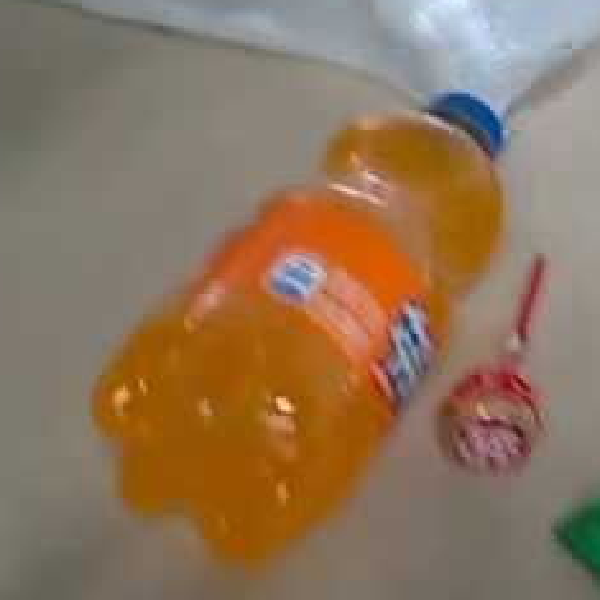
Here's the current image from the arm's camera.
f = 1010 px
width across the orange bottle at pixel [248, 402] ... 5.6 cm
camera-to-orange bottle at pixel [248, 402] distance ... 21.3 cm
